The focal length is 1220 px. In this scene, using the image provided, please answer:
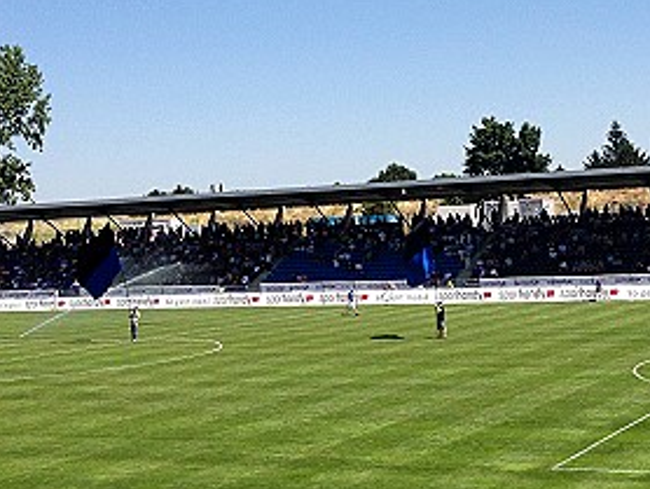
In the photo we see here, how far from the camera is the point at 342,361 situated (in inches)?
1773

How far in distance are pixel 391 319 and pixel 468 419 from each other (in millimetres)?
32066

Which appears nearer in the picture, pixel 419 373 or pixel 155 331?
pixel 419 373

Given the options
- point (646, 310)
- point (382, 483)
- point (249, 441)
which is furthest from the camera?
point (646, 310)

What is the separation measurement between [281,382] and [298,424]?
8.21 m

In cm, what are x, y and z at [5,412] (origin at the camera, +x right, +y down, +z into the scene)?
(-932, 494, 3782)

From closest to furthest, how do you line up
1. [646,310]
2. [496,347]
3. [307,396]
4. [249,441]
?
[249,441] → [307,396] → [496,347] → [646,310]

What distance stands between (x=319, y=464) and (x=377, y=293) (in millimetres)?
49532

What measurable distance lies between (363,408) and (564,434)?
7135mm

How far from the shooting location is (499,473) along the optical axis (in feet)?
82.2

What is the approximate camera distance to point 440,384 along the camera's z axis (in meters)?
37.5

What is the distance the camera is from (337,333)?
56226 millimetres

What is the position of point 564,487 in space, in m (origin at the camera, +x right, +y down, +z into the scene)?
(4.61, 4.69, 23.42)

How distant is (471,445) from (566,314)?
33165 millimetres

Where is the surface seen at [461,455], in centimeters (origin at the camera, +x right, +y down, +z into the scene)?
(303, 464, 2705)

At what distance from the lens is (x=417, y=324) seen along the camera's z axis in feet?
195

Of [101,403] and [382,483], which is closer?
[382,483]

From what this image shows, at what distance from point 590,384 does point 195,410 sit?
11.5m

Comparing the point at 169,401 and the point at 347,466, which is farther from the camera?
the point at 169,401

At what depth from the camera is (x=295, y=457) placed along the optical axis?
28.1 m

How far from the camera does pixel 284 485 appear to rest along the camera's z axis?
1000 inches

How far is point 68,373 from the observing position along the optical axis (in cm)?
4729

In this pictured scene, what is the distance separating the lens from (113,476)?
2769cm
